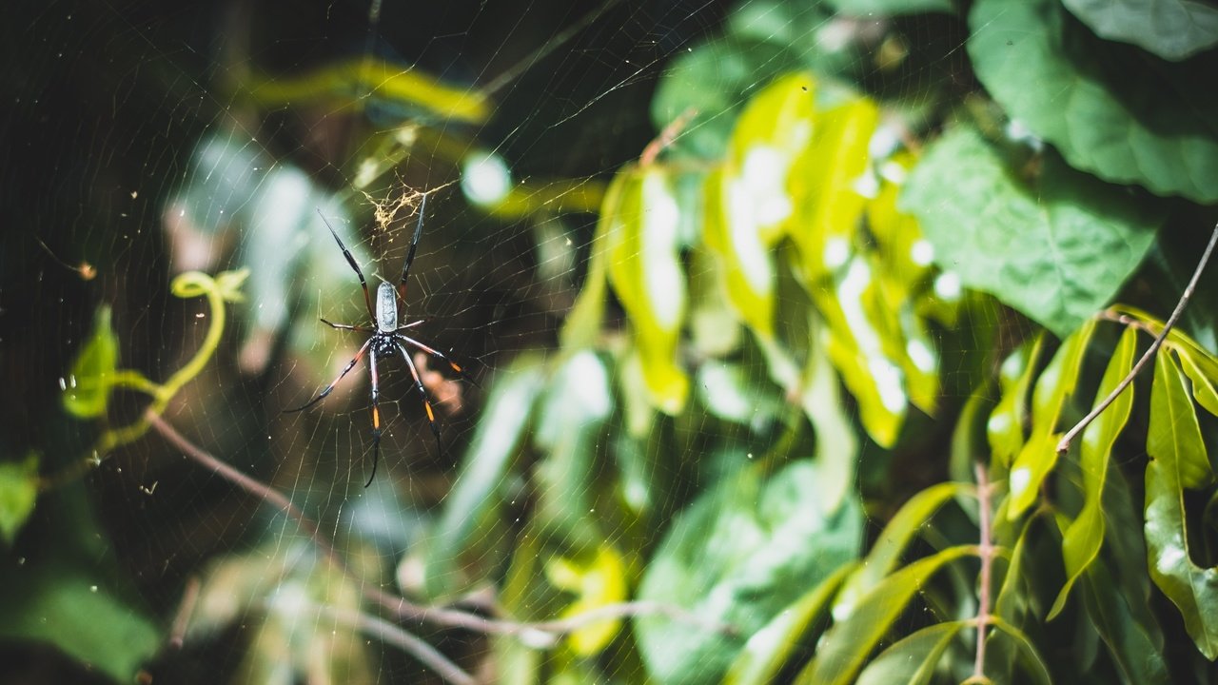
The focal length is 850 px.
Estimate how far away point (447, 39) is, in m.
0.368
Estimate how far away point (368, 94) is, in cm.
37.3
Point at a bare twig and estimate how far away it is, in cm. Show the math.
Position in the image: (429, 612)
Edges: (147, 417), (731, 632)
Size in the image = √((731 − 147)² + (632 − 417)²) = 622 px
Physical size ≈ 26.7 cm
Depth = focal length × physical size ÷ size in the image = 850 × 26.7 ÷ 622 = 36.5 cm
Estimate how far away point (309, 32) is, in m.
0.374
